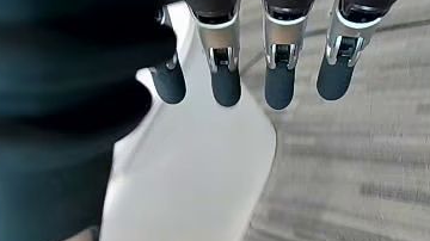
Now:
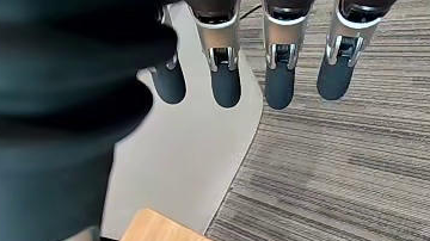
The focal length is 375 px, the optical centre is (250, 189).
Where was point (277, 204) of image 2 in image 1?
[294, 238]
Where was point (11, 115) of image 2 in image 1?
on the gripper
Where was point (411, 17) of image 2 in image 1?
[411, 45]
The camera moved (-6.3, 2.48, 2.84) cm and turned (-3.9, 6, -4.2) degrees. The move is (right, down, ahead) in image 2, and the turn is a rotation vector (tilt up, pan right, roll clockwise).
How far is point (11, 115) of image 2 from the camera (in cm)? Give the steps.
Same point in image 1: it moves with the camera, so can't triangulate
Estimated depth: about 4.6 cm
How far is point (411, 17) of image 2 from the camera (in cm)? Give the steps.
Same point in image 1: (411, 45)
Lens distortion: small
Corrected for the turn = (411, 45) rotated by (3.9, -6, 4.2) degrees = (381, 32)
Shift in x = 381 - 411 = -30 px
Pixels from centre = 381 - 250 = 131 px
Depth = (focal length * move right - pixels from centre * move ahead) / shift = (375 * (-6.3) - 131 * 2.84) / (-30) = (-2362.5 - 372.04) / (-30) = -2734.54 / (-30) = 91.2 cm
